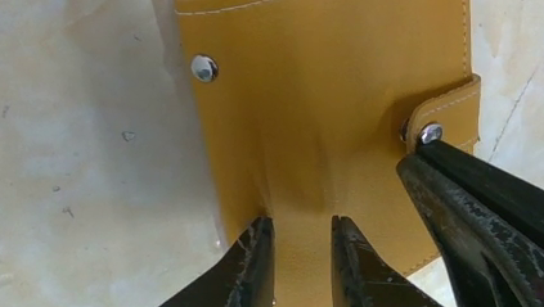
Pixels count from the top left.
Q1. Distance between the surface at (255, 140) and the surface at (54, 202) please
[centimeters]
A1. Close to 5cm.

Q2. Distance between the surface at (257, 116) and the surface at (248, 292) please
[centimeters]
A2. Close to 4cm.

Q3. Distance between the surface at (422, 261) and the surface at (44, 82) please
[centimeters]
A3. Close to 12cm.

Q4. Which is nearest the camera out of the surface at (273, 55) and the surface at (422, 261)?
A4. The surface at (273, 55), it seems.

